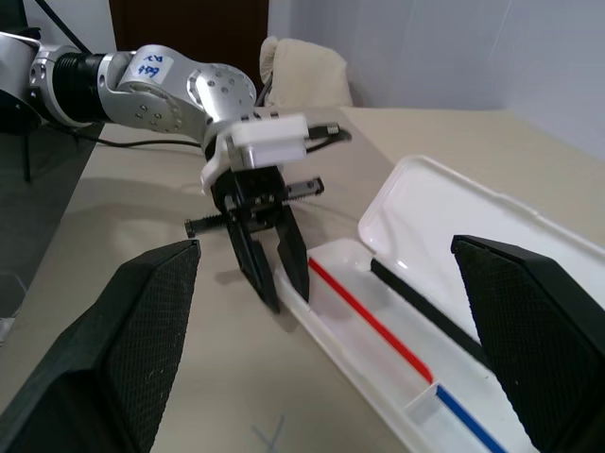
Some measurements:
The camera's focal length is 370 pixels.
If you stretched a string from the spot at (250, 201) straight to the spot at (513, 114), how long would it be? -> 74.6 centimetres
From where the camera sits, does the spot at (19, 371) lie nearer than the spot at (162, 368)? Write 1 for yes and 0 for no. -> 0
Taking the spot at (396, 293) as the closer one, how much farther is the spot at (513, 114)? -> 48.0 centimetres
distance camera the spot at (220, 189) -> 29.0 centimetres
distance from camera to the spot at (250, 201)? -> 27.4 centimetres
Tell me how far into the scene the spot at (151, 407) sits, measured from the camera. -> 6.8 centimetres
